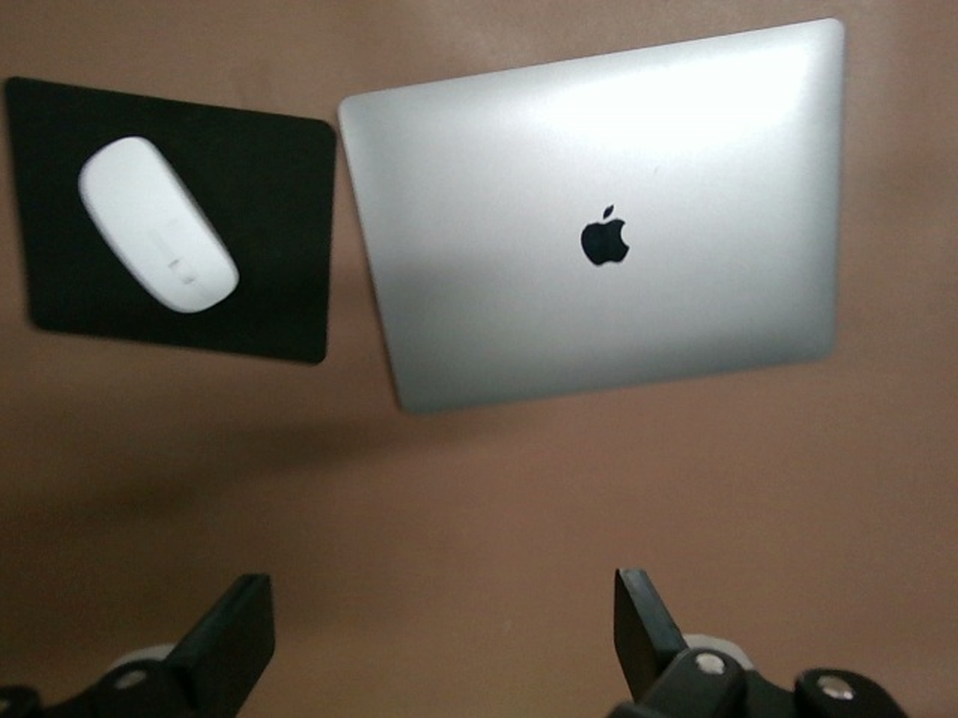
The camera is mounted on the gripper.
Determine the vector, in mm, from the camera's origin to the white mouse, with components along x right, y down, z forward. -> (-210, -96, 354)
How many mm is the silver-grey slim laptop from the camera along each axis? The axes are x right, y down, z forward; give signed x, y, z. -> (81, -92, 370)
